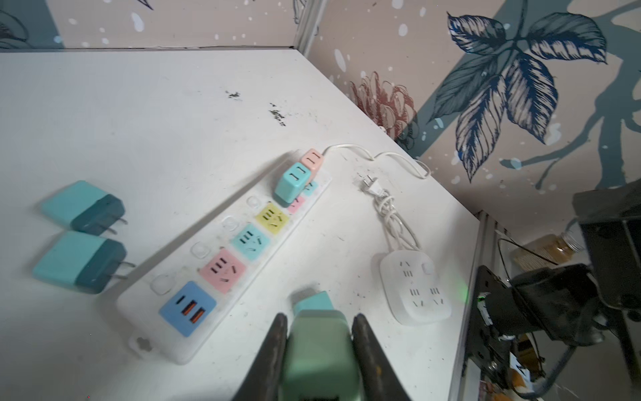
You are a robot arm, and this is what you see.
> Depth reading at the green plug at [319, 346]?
72 millimetres
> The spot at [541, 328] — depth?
314 millimetres
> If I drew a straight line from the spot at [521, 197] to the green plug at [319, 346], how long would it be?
702 millimetres
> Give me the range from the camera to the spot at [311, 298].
261 millimetres
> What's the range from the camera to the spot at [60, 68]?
321 millimetres
